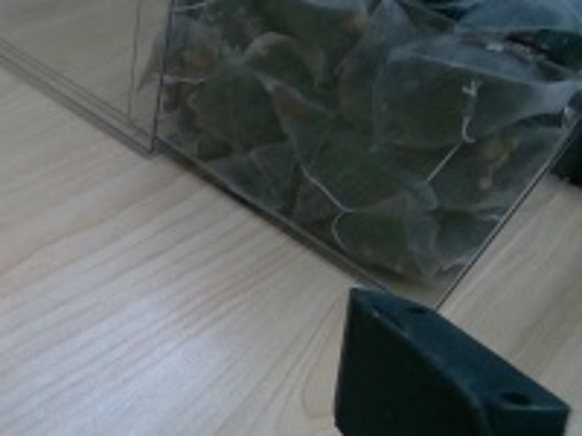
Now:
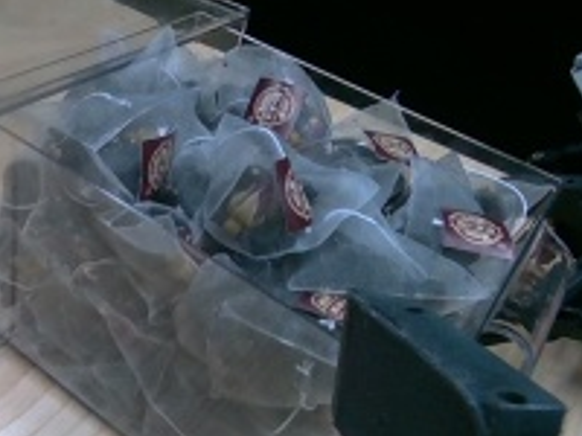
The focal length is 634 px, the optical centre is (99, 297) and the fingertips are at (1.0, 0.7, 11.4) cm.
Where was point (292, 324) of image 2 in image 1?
[461, 52]
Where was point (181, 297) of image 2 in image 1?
[350, 56]
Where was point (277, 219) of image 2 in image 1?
out of view
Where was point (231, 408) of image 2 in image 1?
[389, 159]
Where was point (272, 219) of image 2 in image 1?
out of view
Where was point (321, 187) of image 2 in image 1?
out of view
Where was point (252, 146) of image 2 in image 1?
out of view
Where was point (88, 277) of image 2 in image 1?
[259, 54]
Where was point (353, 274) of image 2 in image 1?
[519, 20]
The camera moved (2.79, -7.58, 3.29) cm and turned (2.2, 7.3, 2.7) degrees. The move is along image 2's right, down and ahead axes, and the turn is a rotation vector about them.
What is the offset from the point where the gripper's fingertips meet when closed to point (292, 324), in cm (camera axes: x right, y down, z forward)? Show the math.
In image 1: (461, 52)
Lens distortion: small
Without the rotation = (461, 52) rotated by (-2.2, -7.3, -2.7) degrees = (346, 79)
Disparity in y = 79 - 324 = -245 px
Pixels from centre = 79 - 297 = -218 px
Depth = (focal length * move down - pixels from centre * move ahead) / disparity = (634 * (-7.58) - (-218) * 3.29) / (-245) = (-4805.72 - (-717.22)) / (-245) = -4088.5 / (-245) = 16.7 cm
Right of the camera = (x - centre x) * depth / focal length = (292 - 99) * 16.7 / 634 = 5.1 cm
Down from the camera = (y - centre y) * depth / focal length = (324 - 297) * 16.7 / 634 = 0.7 cm
Offset = (right, down, depth) - fingertips = (5.1, 0.7, 16.7) - (1.0, 0.7, 11.4) = (4.1, 0.0, 5.3) cm
Would the fingertips close on that exact spot? no
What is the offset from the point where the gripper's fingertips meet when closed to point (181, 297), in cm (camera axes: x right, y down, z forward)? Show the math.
In image 1: (350, 56)
Lens distortion: small
Without the rotation = (350, 56) rotated by (-2.2, -7.3, -2.7) degrees = (248, 83)
Disparity in y = 83 - 297 = -214 px
Pixels from centre = 83 - 297 = -214 px
Depth = (focal length * move down - pixels from centre * move ahead) / disparity = (634 * (-7.58) - (-214) * 3.29) / (-214) = (-4805.72 - (-704.06)) / (-214) = -4101.66 / (-214) = 19.2 cm
Right of the camera = (x - centre x) * depth / focal length = (181 - 99) * 19.2 / 634 = 2.5 cm
Down from the camera = (y - centre y) * depth / focal length = (297 - 297) * 19.2 / 634 = 0.0 cm
Offset = (right, down, depth) - fingertips = (2.5, 0.0, 19.2) - (1.0, 0.7, 11.4) = (1.5, -0.7, 7.8) cm
Would the fingertips close on that exact spot? no
